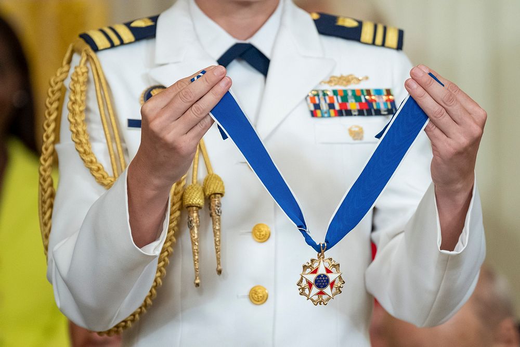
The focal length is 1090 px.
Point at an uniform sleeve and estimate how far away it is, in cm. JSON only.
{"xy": [95, 236], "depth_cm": 119.5}
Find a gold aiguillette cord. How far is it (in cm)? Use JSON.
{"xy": [193, 213], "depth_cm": 124.3}
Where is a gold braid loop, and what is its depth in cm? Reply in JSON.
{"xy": [90, 158], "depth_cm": 127.1}
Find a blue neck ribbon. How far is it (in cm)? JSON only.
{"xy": [358, 189], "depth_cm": 119.7}
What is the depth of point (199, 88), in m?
1.118
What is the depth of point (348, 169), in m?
1.319
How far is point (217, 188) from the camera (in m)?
1.254
